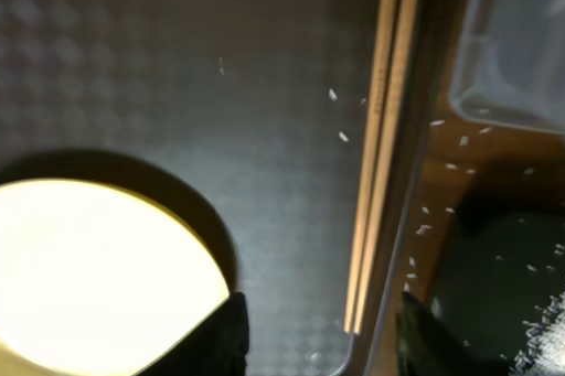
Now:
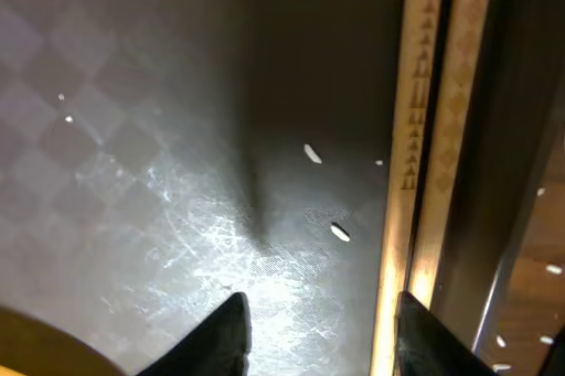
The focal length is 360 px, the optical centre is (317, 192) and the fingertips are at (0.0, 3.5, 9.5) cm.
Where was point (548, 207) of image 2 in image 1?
[440, 131]
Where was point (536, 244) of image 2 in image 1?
[436, 151]
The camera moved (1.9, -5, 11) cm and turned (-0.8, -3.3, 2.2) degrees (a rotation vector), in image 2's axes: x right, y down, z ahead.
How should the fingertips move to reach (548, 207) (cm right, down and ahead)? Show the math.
In image 1: (440, 131)
Lens distortion: small
Without the rotation = (440, 131) rotated by (0.8, 3.3, -2.2) degrees = (461, 119)
Disparity in y = 119 - 207 = -88 px
Pixels from centre = 119 - 192 = -73 px
Depth = (focal length · move down - pixels from centre · move ahead) / disparity = (360 · (-5) - (-73) · 11) / (-88) = (-1800 - (-803)) / (-88) = -997 / (-88) = 11.3 cm
Right of the camera = (x - centre x) · depth / focal length = (548 - 317) · 11.3 / 360 = 7.3 cm
Down from the camera = (y - centre y) · depth / focal length = (207 - 192) · 11.3 / 360 = 0.5 cm
From the fingertips = (right, down, depth) - fingertips = (7.3, 0.5, 11.3) - (0.0, 3.5, 9.5) = (7.3, -3.0, 1.8) cm
Between the fingers? no
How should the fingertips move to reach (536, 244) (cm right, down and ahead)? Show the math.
In image 1: (436, 151)
Lens distortion: small
Without the rotation = (436, 151) rotated by (0.8, 3.3, -2.2) degrees = (458, 140)
Disparity in y = 140 - 244 = -104 px
Pixels from centre = 140 - 192 = -52 px
Depth = (focal length · move down - pixels from centre · move ahead) / disparity = (360 · (-5) - (-52) · 11) / (-104) = (-1800 - (-572)) / (-104) = -1228 / (-104) = 11.8 cm
Right of the camera = (x - centre x) · depth / focal length = (536 - 317) · 11.8 / 360 = 7.2 cm
Down from the camera = (y - centre y) · depth / focal length = (244 - 192) · 11.8 / 360 = 1.7 cm
From the fingertips = (right, down, depth) - fingertips = (7.2, 1.7, 11.8) - (0.0, 3.5, 9.5) = (7.2, -1.8, 2.3) cm
Between the fingers? no
